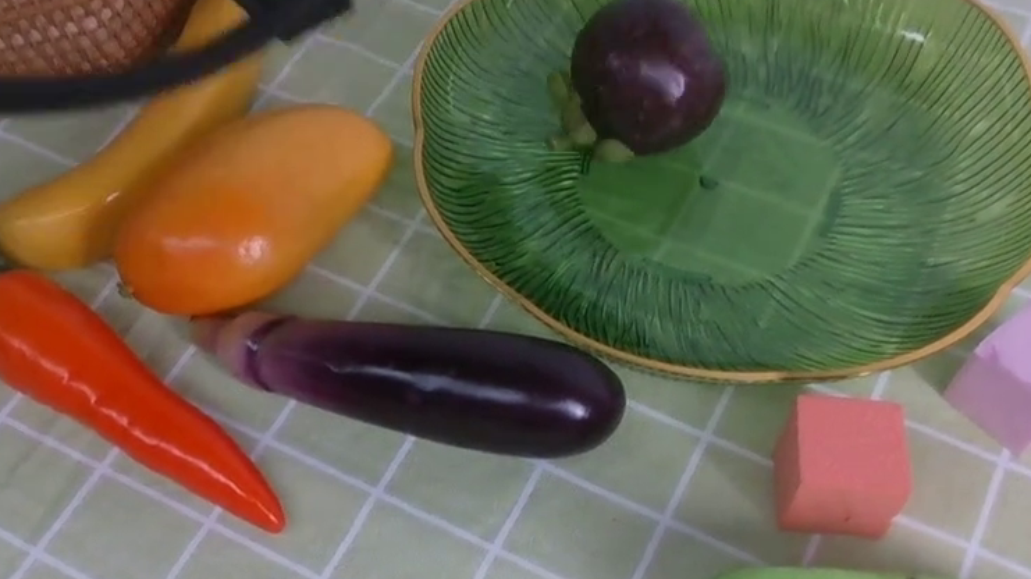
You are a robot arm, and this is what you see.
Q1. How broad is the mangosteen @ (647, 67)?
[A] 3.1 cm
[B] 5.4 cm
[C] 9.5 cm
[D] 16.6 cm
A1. B

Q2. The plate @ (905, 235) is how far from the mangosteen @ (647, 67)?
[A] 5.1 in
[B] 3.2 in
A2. A

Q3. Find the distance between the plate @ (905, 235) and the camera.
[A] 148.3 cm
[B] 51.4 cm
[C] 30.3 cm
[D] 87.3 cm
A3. B

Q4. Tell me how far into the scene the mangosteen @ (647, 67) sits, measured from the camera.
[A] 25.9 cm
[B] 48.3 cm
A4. B

